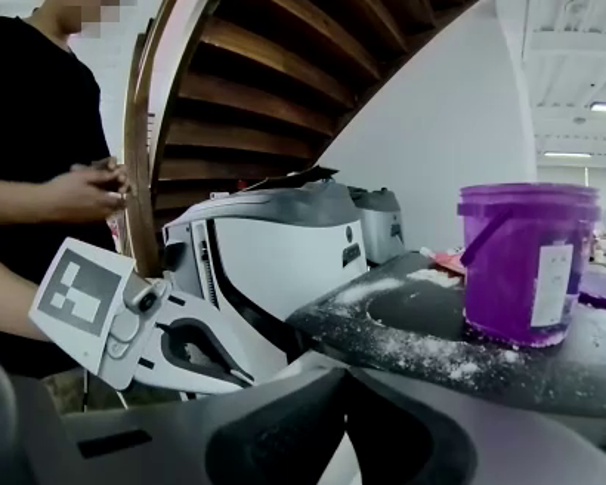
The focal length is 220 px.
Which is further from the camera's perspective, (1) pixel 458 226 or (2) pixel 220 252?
(1) pixel 458 226

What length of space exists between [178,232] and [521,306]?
2.800ft

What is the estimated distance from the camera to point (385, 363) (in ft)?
0.60

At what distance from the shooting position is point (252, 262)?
0.56m

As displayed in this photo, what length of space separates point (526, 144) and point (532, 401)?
1.69m

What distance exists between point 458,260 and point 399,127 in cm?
138.8

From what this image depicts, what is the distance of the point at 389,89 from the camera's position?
1.39 meters

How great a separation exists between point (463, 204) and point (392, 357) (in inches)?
7.20

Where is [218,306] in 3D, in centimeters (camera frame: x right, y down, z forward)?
(-25.5, 18.5, 64.1)

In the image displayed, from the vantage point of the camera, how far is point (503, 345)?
6.19 inches

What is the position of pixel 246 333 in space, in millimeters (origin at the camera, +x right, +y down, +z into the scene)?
(-165, 250, 598)

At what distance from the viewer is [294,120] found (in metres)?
1.44

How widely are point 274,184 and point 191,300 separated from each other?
1.802 ft

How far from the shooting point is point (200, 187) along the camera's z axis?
5.522 ft

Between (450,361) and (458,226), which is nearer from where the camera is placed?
(450,361)

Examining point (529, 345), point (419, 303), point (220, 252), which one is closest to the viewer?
point (529, 345)

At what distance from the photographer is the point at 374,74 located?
4.312 ft

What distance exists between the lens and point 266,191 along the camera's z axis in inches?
23.43

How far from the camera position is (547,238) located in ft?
0.40

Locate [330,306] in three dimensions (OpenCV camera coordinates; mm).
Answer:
(40, 99, 331)

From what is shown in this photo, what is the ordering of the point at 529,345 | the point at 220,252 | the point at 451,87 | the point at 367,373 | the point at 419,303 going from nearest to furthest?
the point at 367,373 < the point at 529,345 < the point at 419,303 < the point at 220,252 < the point at 451,87

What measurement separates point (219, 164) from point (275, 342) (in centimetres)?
140.6

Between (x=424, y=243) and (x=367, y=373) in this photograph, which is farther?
(x=424, y=243)
